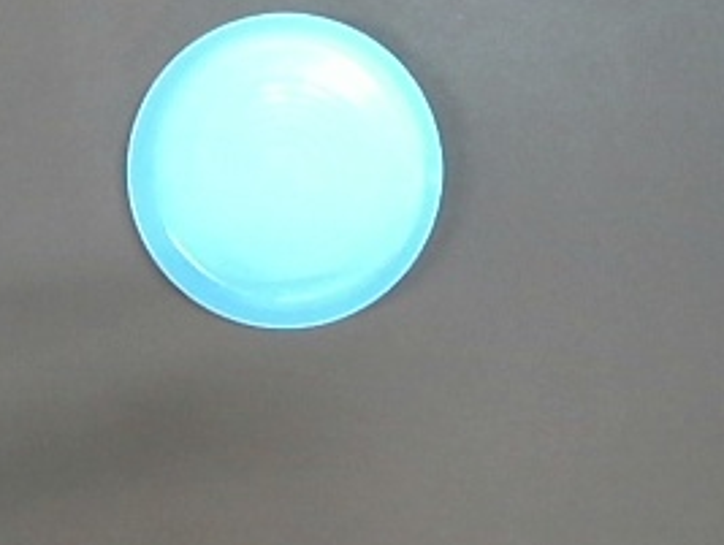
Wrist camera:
<question>The point at (408, 535): less than 100 centimetres from camera? (yes/no)</question>
<answer>Yes.</answer>
<question>Depth estimate for the point at (717, 483), please. Measure in cm. Just the number.</question>
<answer>66.9</answer>
<question>distance from camera to the point at (538, 535)? Measure in cm. Just the number.</question>
<answer>67.0</answer>
<question>Where along the depth axis is the point at (478, 44), counting from the camera? Measure in cm. Just the number.</question>
<answer>62.5</answer>
<question>Give an estimate of the distance between the point at (459, 269) and the point at (717, 483). Measure in cm. Just the number.</question>
<answer>20.7</answer>
<question>What's the depth to the point at (554, 535)? Measure in cm. Just the number.</question>
<answer>67.0</answer>
<question>What's the depth of the point at (17, 427) in this frame? Measure in cm. Just the number.</question>
<answer>64.7</answer>
